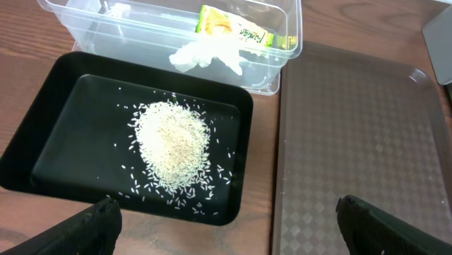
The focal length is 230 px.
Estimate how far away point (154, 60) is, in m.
0.336
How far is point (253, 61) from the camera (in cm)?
30.5
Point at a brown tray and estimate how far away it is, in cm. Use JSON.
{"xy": [364, 139], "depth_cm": 37.6}
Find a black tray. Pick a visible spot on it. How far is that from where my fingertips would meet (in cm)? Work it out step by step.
Where the fingertips would meet: at (225, 209), depth ≈ 9.5 cm
Black tray: at (63, 159), depth ≈ 29.4 cm
Forward = object depth - fingertip depth = 29.4 - 9.5 = 19.9 cm
Right of the fingertips ≈ -21.1 cm
Down from the fingertips ≈ 0.7 cm
Total distance = √(forward² + right² + down²) = √(19.9² + (-21.1)² + 0.7²) = 29.0 cm
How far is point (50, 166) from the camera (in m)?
0.289
